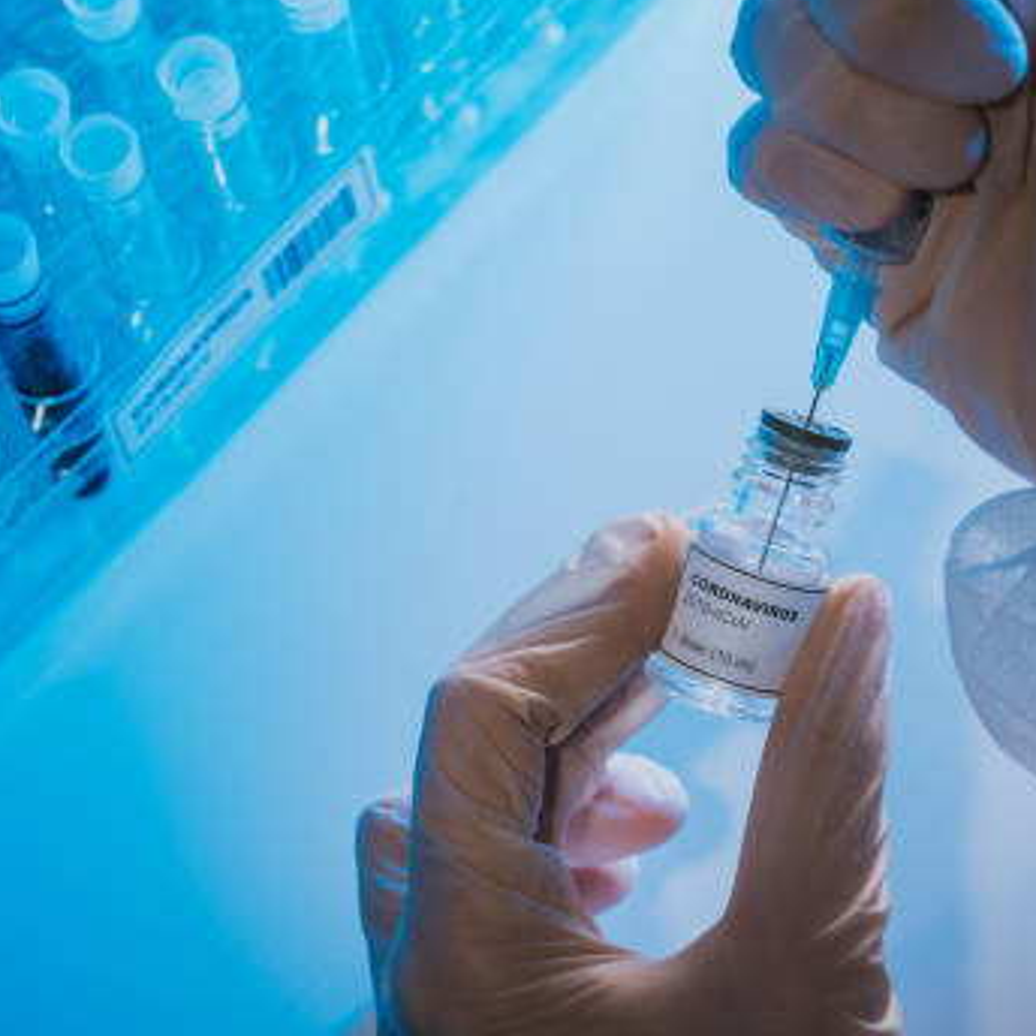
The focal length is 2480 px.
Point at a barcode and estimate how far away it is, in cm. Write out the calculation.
Pixel: (311, 242)
Opposite edges: (266, 296), (353, 191)
Apparent span = sqrt((353 - 266)^2 + (296 - 191)^2) = 136 px
Actual span: about 2.8 cm
Depth = focal length * actual span / apparent span = 2480 * 2.8 / 136 = 51.1 cm
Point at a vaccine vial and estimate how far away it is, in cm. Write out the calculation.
Pixel: (754, 573)
Opposite edges: (706, 709), (808, 420)
Apparent span = sqrt((808 - 706)^2 + (709 - 420)^2) = 306 px
Actual span: about 5.0 cm
Depth = focal length * actual span / apparent span = 2480 * 5.0 / 306 = 40.5 cm
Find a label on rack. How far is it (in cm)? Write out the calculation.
Pixel: (251, 299)
Opposite edges: (118, 441), (374, 170)
Apparent span = sqrt((374 - 118)^2 + (441 - 170)^2) = 373 px
Actual span: about 7.5 cm
Depth = focal length * actual span / apparent span = 2480 * 7.5 / 373 = 49.9 cm
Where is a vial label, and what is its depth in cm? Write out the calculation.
Pixel: (739, 624)
Opposite edges: (676, 606), (799, 642)
Apparent span = sqrt((799 - 676)^2 + (642 - 606)^2) = 128 px
Actual span: about 2.1 cm
Depth = focal length * actual span / apparent span = 2480 * 2.1 / 128 = 40.7 cm
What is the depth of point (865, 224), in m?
0.439
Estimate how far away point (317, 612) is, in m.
0.502
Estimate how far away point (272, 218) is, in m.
0.501
